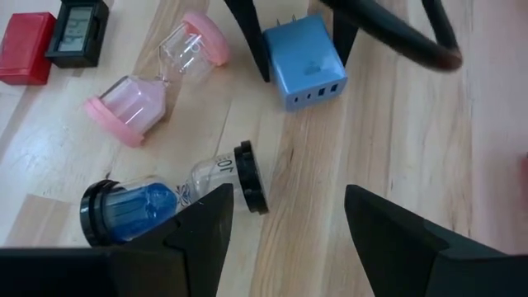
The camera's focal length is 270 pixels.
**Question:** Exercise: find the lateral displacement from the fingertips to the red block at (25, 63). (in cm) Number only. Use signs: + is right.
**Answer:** -20.3

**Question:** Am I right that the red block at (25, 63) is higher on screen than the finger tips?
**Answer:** Yep

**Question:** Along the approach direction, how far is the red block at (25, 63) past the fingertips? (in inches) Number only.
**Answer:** 5.0

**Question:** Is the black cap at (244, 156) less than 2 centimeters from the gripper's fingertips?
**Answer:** Nope

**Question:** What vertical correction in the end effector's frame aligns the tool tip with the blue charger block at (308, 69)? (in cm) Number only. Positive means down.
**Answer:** -4.2

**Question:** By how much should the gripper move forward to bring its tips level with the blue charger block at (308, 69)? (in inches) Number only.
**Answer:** 3.6

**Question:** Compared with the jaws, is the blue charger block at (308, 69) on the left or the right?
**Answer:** right

